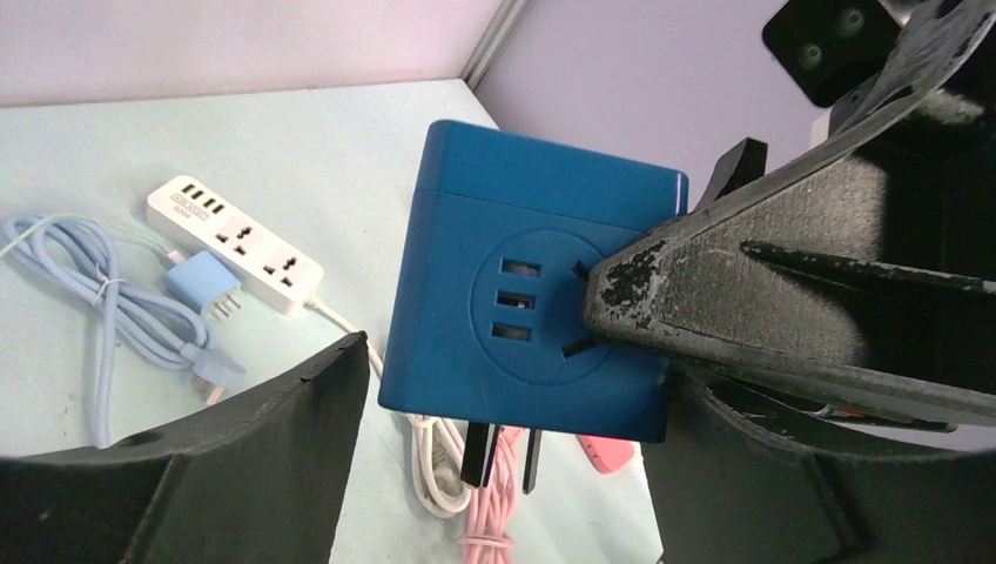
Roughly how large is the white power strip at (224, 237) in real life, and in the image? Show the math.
Real span: about 16.2 cm
Opposite edges: (155, 191), (311, 295)
Apparent span = sqrt((311 - 155)^2 + (295 - 191)^2) = 187 px
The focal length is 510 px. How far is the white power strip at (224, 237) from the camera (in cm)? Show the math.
Depth = focal length * real span / apparent span = 510 * 16.2 / 187 = 44.2 cm
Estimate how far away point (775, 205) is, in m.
0.10
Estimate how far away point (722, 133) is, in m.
0.64
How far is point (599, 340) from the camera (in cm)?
9.7
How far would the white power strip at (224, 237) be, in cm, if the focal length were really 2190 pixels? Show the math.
Depth = focal length * real span / apparent span = 2190 * 16.2 / 187 = 189.7 cm
